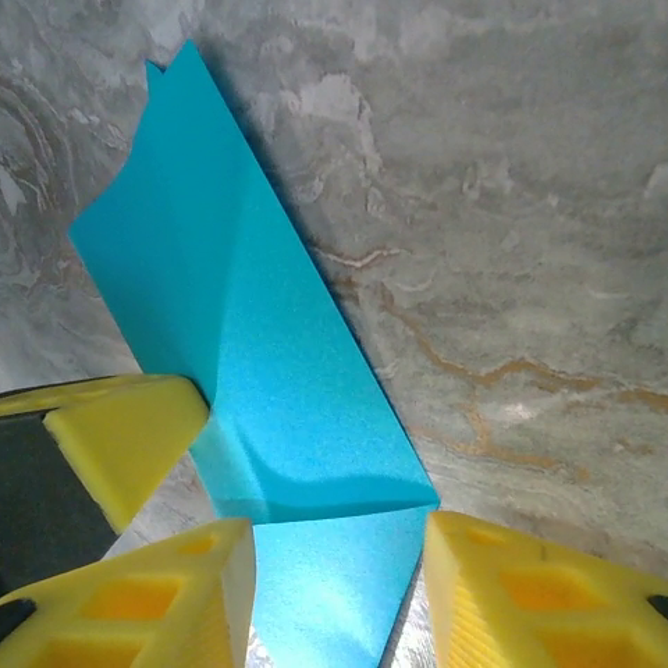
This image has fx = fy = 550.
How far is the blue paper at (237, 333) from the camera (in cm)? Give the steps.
Actual size ≈ 14.2 cm
Endpoints: (139, 125), (385, 643)
Apparent size = √((385 - 139)² + (643 - 125)²) = 573 px
Depth = focal length · actual size / apparent size = 550 · 14.2 / 573 = 13.6 cm
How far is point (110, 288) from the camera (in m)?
0.167
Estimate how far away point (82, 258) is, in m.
0.171
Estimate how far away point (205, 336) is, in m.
0.139
